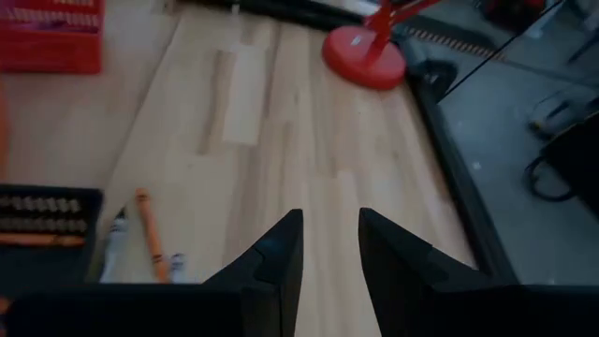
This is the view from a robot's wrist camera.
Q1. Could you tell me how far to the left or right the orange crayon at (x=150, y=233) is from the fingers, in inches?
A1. left by 6

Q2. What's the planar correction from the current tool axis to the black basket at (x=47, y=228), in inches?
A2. left by 8, down by 3

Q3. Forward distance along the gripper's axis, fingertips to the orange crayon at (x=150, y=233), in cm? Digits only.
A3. 13

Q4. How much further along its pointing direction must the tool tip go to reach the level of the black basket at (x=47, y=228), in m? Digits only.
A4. 0.10

